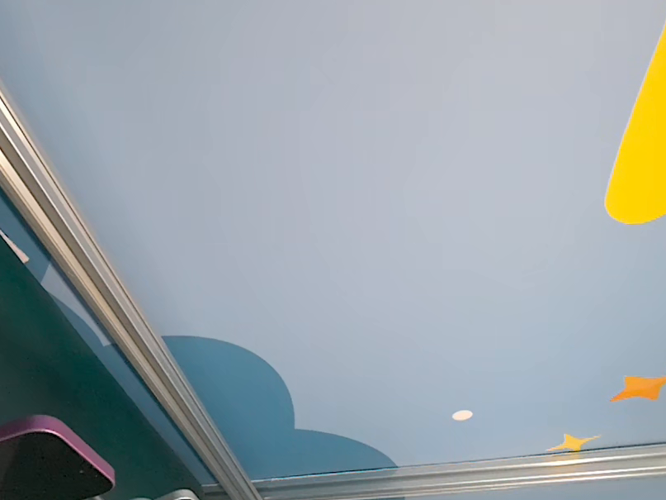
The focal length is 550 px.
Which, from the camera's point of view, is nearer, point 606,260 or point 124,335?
point 124,335

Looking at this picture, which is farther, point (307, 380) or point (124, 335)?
point (307, 380)

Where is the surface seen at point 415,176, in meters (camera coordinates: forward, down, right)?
(0.487, -0.047, 0.058)

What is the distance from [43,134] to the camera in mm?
407

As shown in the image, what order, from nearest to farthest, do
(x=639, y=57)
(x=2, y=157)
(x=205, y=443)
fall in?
(x=2, y=157) → (x=639, y=57) → (x=205, y=443)

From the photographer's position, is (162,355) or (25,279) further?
(162,355)

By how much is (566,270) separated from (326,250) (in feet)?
0.718

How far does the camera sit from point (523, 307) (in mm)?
613

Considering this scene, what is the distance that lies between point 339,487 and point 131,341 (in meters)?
0.497

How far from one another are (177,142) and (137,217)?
80 mm

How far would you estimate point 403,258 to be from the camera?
548 millimetres

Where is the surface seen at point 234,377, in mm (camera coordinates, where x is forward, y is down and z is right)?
(659, 143, -118)

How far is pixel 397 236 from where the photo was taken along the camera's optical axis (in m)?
0.530

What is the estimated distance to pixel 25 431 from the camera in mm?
195

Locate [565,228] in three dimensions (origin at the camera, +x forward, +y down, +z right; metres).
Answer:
(0.542, -0.008, 0.184)

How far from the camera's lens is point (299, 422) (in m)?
0.750

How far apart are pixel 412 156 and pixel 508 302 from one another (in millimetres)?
207

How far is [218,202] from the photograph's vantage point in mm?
478

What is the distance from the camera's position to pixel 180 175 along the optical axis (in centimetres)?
45.3

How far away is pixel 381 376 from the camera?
685 mm

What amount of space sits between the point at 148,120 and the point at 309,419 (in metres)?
0.459

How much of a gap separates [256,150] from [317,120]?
4.9 centimetres

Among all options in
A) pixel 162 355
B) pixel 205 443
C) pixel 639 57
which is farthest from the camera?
pixel 205 443
